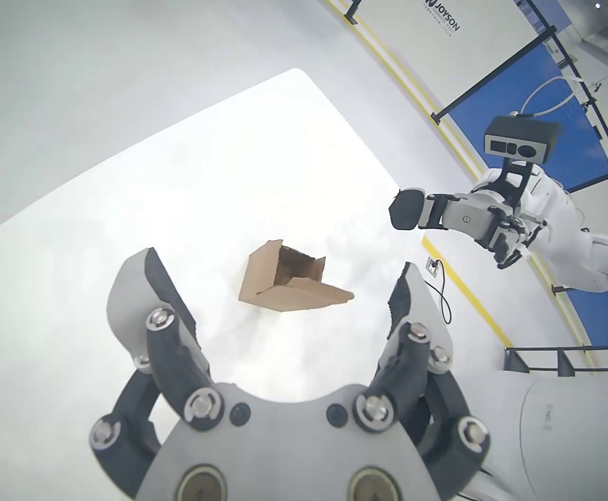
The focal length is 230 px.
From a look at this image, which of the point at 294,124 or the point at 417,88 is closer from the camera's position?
the point at 294,124

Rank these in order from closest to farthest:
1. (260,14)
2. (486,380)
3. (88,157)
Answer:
(486,380) < (88,157) < (260,14)

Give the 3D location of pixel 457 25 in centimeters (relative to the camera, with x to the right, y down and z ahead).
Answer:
(151.9, -209.2, 183.5)

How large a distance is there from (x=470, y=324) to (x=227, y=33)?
273.9 cm

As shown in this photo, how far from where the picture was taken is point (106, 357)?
25.7 centimetres

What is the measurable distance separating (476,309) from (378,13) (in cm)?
300.5

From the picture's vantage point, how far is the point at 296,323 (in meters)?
0.397

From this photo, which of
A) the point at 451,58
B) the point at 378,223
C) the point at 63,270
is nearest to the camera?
the point at 63,270

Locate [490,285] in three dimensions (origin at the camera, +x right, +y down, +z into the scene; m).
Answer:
(1.898, 0.295, 2.070)

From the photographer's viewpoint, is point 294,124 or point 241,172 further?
point 294,124

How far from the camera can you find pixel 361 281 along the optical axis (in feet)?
1.645

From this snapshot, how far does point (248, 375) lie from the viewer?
334mm

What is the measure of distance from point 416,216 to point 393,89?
8.861ft

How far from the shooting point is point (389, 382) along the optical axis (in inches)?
2.69

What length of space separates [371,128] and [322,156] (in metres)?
1.669

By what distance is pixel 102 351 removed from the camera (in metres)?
0.257

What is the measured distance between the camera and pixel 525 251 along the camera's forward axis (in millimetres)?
293

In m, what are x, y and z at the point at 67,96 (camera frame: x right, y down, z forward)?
(-0.932, -0.662, 0.849)

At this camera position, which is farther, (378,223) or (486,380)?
(378,223)

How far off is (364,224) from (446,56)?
108.51 inches

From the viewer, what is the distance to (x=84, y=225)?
0.280 meters

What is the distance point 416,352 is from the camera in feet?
0.253

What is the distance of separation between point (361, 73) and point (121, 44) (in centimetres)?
192.3
